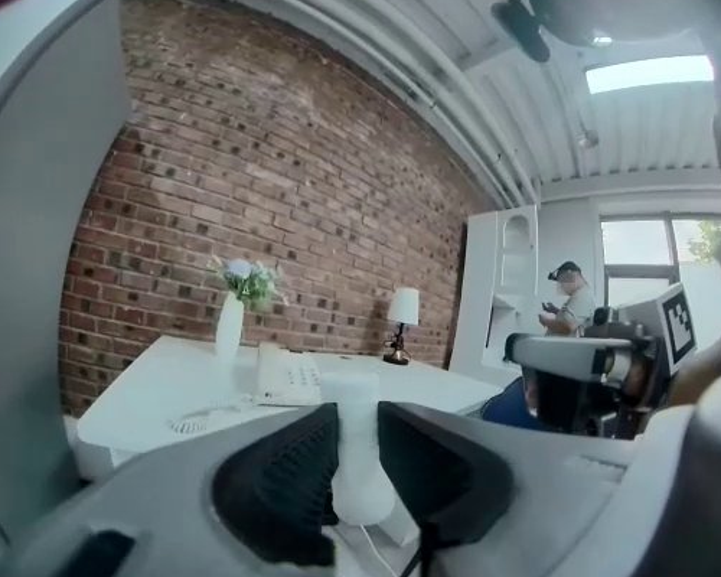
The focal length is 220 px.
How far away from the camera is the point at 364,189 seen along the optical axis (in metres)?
1.113

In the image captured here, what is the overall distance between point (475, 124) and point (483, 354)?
1.712m

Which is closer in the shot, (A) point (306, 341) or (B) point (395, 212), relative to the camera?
(A) point (306, 341)

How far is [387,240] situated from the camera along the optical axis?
121.5 centimetres

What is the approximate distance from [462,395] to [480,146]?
6.240 ft

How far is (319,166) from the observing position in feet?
3.128

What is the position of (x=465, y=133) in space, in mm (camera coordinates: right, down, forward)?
(874, -1295, 1530)

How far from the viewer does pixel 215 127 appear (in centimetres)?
66.6

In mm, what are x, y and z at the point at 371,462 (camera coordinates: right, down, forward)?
(7, 101, 105)

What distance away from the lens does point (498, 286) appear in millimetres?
1415

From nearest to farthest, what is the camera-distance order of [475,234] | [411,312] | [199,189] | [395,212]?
[199,189] → [411,312] → [395,212] → [475,234]

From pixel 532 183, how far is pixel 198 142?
3140 millimetres

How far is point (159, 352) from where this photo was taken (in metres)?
0.442

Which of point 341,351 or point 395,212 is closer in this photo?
point 341,351

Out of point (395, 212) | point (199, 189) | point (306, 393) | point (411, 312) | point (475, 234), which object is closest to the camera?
point (306, 393)

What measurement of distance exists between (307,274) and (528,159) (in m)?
2.614

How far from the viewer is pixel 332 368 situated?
752mm

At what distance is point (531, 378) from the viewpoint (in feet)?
0.526

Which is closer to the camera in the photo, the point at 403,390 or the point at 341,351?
the point at 403,390

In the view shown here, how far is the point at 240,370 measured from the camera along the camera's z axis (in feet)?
1.686

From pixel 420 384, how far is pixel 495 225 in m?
1.356

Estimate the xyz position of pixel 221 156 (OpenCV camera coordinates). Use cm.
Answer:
(-53.5, -52.7, 69.4)

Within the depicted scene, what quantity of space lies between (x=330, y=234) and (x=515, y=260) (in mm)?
1266
